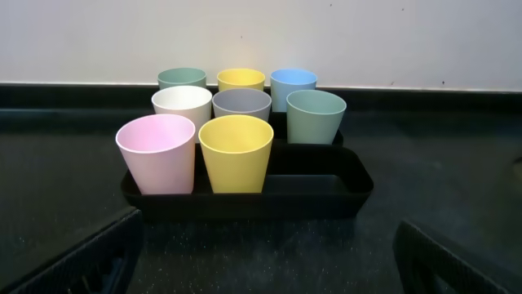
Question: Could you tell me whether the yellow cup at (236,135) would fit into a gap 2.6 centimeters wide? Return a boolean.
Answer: false

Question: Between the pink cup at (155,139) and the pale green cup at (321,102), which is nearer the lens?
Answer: the pink cup

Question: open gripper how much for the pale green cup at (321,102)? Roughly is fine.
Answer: 6 centimeters

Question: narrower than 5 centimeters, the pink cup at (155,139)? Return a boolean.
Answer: false

